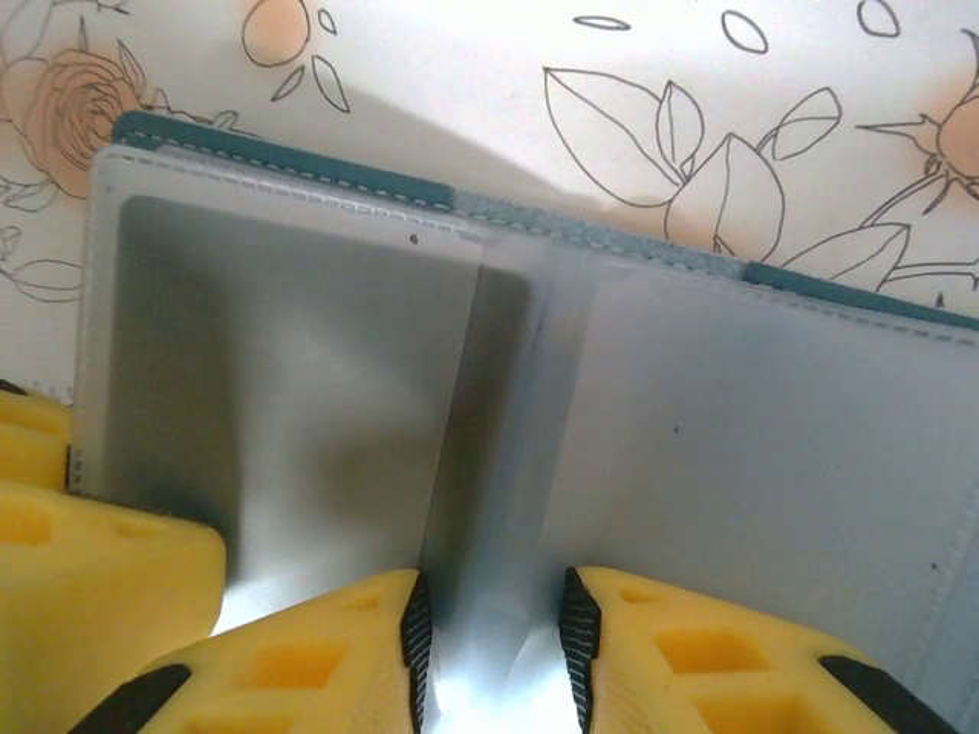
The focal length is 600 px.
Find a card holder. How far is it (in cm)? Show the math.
Pixel: (364, 370)
Opposite edges: (487, 679), (578, 221)
Size in the image = √((578 − 487)² + (679 − 221)²) = 467 px
Actual size ≈ 7.1 cm
Depth = focal length × actual size / size in the image = 600 × 7.1 / 467 = 9.1 cm
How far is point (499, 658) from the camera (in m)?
0.091
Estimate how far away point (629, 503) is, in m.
0.083
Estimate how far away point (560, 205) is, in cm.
8.8
